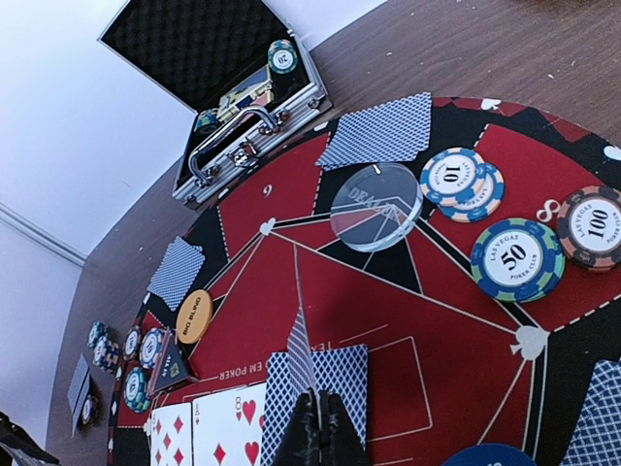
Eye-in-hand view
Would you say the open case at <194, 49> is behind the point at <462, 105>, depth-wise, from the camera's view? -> Yes
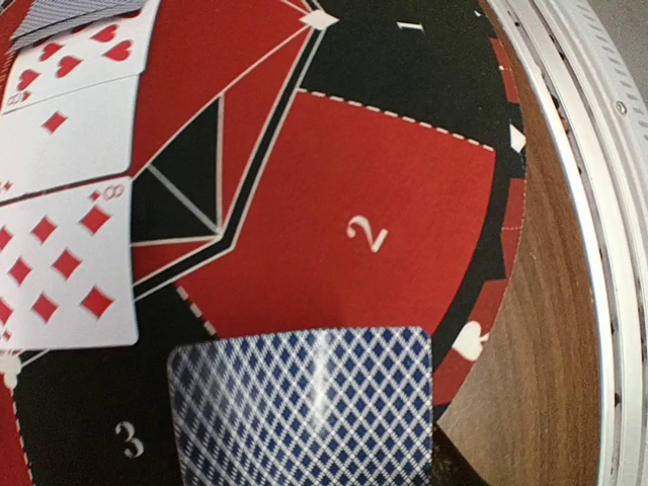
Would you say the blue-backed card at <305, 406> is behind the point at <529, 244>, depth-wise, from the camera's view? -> No
